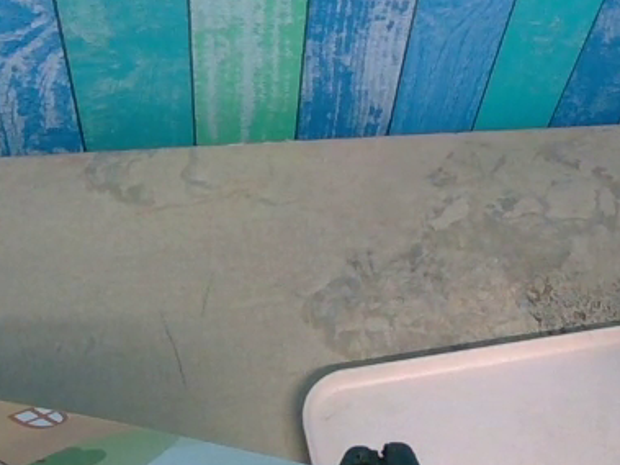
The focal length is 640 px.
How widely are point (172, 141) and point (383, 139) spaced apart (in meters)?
0.195

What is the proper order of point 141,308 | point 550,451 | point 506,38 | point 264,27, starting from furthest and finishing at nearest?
point 506,38 → point 264,27 → point 141,308 → point 550,451

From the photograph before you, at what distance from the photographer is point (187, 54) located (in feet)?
1.774

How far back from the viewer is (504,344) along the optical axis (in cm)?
45.9

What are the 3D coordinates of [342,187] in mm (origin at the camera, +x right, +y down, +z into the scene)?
(30, -39, 564)

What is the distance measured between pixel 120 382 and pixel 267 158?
0.242m

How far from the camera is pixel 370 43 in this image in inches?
22.38

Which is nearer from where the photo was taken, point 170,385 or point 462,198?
point 170,385

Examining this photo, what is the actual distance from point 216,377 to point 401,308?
147mm

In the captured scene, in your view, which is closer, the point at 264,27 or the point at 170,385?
the point at 170,385

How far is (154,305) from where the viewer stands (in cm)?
46.6

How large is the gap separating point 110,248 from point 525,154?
0.395 m

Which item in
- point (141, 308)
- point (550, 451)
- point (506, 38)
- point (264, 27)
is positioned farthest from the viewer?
point (506, 38)

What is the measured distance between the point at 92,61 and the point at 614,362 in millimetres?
471

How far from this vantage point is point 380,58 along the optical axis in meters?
0.581

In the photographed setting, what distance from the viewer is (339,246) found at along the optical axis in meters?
0.519

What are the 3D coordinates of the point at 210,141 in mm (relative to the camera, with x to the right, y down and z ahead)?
(-91, -83, 606)

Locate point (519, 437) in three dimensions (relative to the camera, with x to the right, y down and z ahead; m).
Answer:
(0.143, 0.140, 0.418)

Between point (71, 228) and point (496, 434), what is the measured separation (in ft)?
1.141

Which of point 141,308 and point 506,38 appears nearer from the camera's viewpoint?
point 141,308

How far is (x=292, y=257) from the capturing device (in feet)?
1.662

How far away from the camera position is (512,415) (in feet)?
1.409

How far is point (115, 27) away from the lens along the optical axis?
51.2 cm
